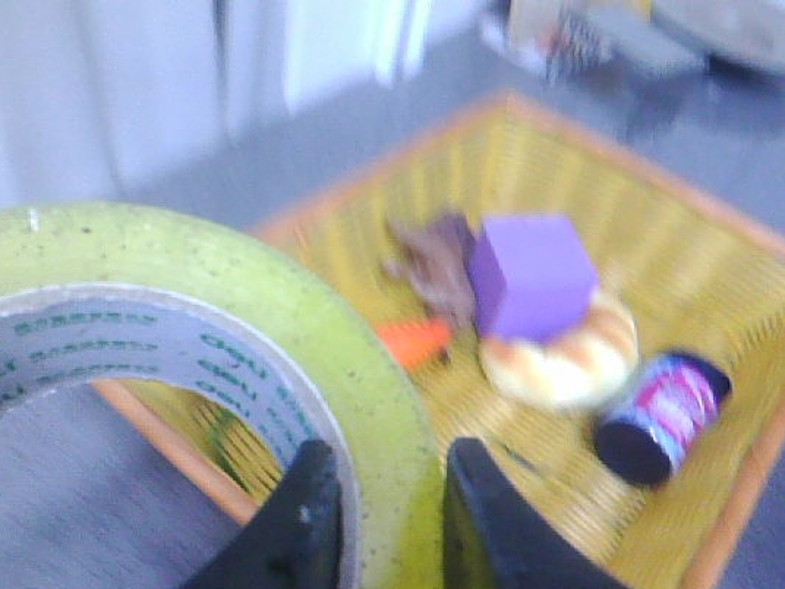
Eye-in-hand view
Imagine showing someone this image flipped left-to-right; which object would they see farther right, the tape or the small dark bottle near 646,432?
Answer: the tape
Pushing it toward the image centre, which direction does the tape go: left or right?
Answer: right
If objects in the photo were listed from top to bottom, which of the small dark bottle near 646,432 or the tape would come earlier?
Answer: the tape
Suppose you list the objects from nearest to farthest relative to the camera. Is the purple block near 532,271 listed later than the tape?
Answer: yes
